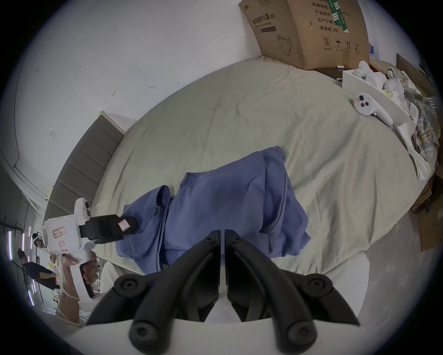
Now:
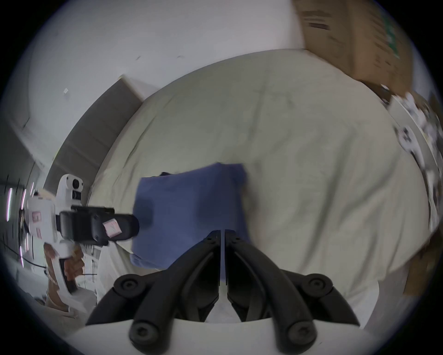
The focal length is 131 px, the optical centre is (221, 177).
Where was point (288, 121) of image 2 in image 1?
[234, 129]
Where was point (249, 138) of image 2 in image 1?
[203, 151]
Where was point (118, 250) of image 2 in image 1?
[115, 268]
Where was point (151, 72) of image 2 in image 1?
[127, 105]
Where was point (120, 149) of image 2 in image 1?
[108, 182]
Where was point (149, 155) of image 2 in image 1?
[131, 182]
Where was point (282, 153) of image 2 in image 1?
[228, 156]
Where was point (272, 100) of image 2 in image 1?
[223, 113]
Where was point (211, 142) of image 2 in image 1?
[175, 161]
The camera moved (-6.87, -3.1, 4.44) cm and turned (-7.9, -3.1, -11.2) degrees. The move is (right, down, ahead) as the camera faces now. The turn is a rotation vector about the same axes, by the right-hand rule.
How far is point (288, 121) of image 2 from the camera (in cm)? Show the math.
Same point in image 1: (234, 129)
Lens distortion: too large to triangulate
Depth ≈ 24.3 cm
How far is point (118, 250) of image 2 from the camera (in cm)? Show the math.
Same point in image 1: (115, 268)
Lens distortion: too large to triangulate
Depth ≈ 27.3 cm
